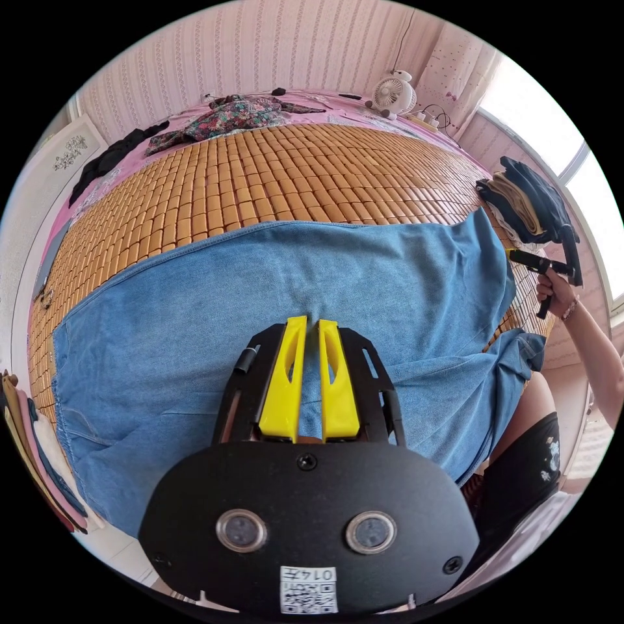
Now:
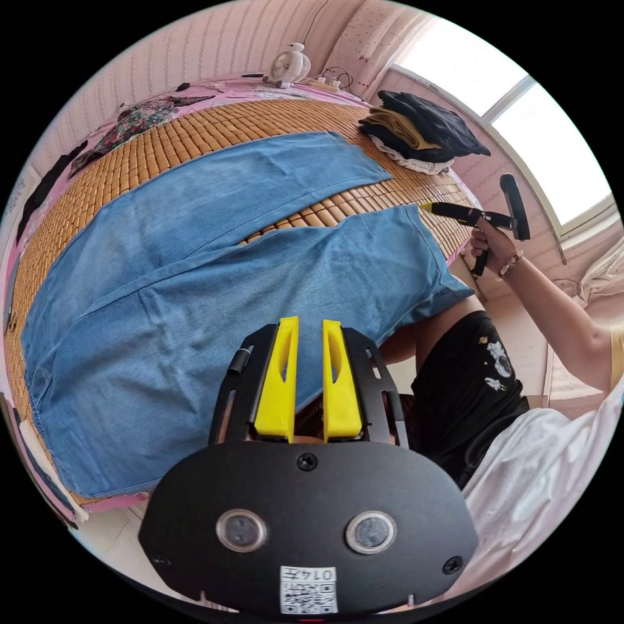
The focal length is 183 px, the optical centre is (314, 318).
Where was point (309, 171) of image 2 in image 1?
[468, 256]
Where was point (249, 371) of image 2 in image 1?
on the gripper
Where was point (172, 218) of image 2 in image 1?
[345, 285]
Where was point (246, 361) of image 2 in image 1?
on the gripper
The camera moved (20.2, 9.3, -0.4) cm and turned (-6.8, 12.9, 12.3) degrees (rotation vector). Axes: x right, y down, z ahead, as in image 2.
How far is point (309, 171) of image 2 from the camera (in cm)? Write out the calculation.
Same point in image 1: (468, 256)
Lens distortion: too large to triangulate
Estimated depth ≈ 29.8 cm
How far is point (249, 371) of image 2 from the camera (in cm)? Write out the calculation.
Same point in image 1: it moves with the camera, so can't triangulate
Estimated depth ≈ 8.1 cm
